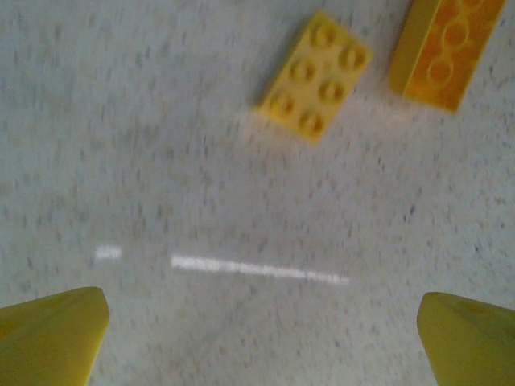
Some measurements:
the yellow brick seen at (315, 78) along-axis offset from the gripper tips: 2.9 inches.
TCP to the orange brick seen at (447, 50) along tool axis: 3.4 inches.
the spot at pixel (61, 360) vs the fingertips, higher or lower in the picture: Lower.
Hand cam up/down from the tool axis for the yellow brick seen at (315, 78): Up.
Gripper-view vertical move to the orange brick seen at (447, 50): Up.
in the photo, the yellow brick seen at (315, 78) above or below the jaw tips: Above.
